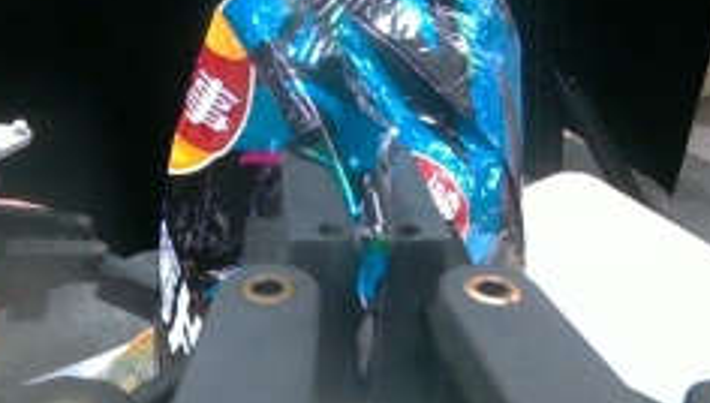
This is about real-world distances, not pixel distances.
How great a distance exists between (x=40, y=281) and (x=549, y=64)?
1.337 meters

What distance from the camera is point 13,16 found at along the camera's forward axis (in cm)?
86.8

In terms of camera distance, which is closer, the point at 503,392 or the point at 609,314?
the point at 503,392

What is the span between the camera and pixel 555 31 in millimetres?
1408

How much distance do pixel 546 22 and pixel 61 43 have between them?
0.966m

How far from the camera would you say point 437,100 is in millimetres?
131

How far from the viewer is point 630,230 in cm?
50.4

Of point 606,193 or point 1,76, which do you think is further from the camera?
point 1,76

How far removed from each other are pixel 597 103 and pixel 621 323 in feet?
3.683

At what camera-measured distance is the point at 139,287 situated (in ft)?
1.009

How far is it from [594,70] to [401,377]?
1439mm

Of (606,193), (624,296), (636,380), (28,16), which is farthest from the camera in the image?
(28,16)

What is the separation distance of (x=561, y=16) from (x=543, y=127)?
272 mm

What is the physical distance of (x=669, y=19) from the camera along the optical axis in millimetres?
1211

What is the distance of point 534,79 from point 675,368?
117.4cm

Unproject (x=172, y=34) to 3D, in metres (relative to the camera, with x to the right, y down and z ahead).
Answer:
(-0.297, -0.272, 1.024)

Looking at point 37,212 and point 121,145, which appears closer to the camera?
point 37,212

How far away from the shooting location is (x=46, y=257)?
295 millimetres

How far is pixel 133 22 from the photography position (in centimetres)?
97.7

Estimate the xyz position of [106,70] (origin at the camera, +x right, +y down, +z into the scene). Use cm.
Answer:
(-39.3, -20.6, 98.5)

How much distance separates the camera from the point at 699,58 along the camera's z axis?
121.2cm

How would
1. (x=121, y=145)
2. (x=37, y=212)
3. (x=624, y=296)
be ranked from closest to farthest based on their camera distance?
1. (x=37, y=212)
2. (x=624, y=296)
3. (x=121, y=145)

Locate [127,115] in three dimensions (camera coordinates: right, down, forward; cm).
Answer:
(-37.6, -14.1, 104.1)
